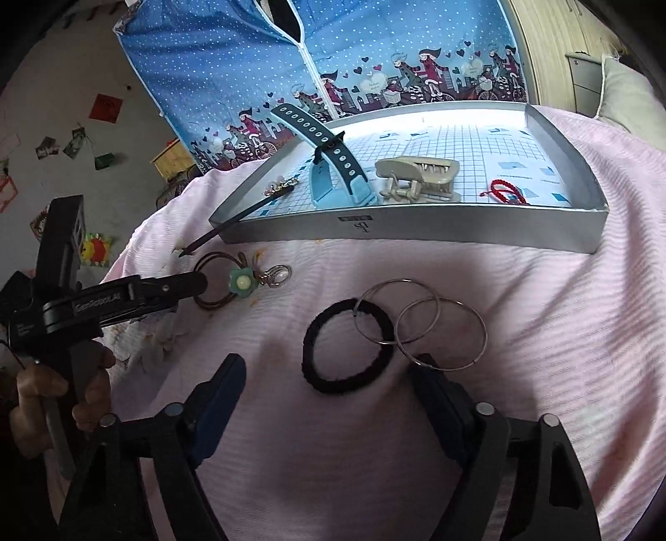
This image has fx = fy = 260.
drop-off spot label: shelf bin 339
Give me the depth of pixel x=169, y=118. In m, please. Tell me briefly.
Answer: I'd estimate 0.851 metres.
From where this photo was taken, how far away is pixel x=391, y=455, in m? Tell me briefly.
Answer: It's 0.082 metres away.
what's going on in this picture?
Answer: a hand holds a black gripper device at the left while two dark gripper jaws hover over a pink ribbed cloth with hair ties, metal hoops and a box of small items on it.
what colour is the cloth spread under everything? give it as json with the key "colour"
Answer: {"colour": "pink"}
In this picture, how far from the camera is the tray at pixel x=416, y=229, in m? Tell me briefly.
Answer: Somewhere near 0.148 metres.
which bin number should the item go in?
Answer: It should go in shelf bin 339.
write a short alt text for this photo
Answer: Black grippers reach over a pink cloth scattered with hoops, bands and a shallow box of small accessories.
